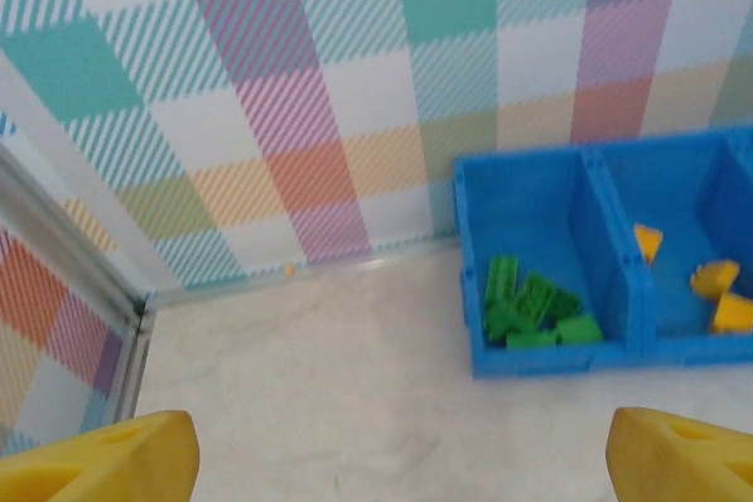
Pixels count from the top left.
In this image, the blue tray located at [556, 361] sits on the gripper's right.
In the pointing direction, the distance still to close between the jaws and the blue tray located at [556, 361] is 29.9 cm.
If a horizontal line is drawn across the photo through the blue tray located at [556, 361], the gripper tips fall below it.
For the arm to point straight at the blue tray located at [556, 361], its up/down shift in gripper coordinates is 22.3 cm down.
